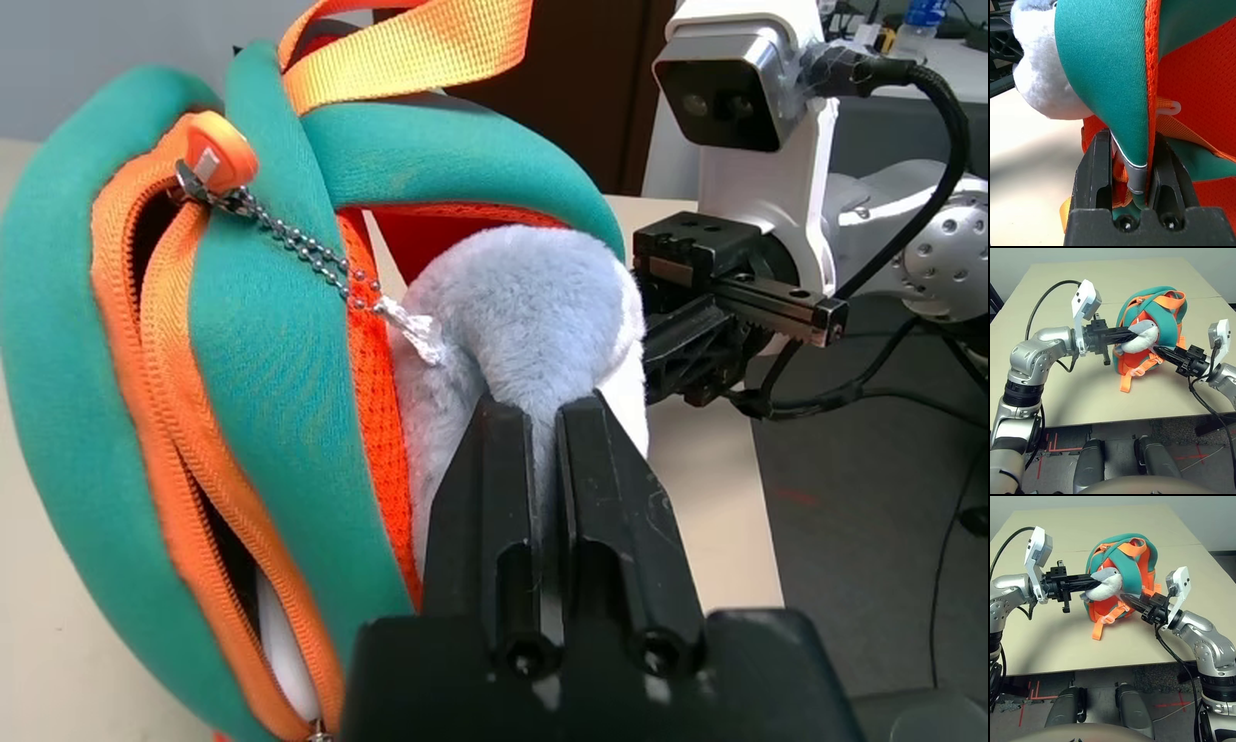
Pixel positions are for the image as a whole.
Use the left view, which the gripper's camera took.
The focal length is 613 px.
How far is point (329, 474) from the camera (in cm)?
11.9
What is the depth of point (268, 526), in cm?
12.3
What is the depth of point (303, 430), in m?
0.117
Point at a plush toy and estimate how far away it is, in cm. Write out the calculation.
Location: (525, 325)
Edges: (400, 409), (643, 375)
Apparent span = √((643 − 400)² + (409 − 375)²) = 245 px
Physical span ≈ 5.4 cm
Distance = focal length × physical span / apparent span = 613 × 5.4 / 245 = 13.5 cm
